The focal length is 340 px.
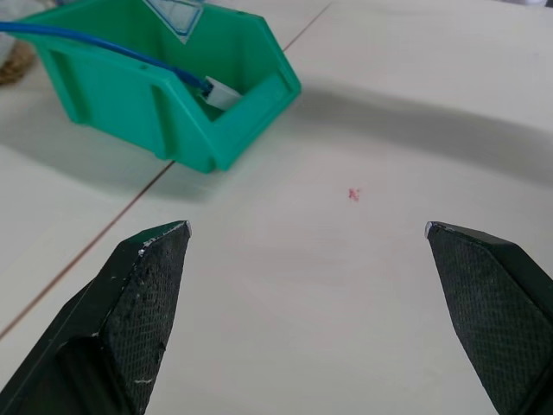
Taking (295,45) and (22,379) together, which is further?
(295,45)

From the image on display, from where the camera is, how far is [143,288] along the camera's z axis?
69 mm

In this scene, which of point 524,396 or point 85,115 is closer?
point 524,396

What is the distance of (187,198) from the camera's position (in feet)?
0.77

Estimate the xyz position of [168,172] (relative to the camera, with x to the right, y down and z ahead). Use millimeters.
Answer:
(-79, -26, 249)

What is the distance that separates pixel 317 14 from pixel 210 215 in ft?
1.28

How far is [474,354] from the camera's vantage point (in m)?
0.08

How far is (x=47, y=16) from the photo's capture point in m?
0.24

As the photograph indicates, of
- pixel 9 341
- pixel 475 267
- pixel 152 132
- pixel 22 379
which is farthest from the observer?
pixel 152 132

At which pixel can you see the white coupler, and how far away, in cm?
(219, 91), 27.7 cm

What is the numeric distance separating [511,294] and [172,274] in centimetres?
7.7

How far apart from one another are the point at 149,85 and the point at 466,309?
0.624 ft

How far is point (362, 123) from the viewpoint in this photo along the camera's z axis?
11.98 inches

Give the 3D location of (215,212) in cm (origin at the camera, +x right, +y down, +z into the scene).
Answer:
(-4.1, 0.3, 22.9)

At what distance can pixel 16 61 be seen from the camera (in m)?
0.30

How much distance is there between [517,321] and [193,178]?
0.710ft

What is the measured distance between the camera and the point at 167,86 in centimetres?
18.9

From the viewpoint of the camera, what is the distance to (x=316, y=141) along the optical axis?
0.28 m
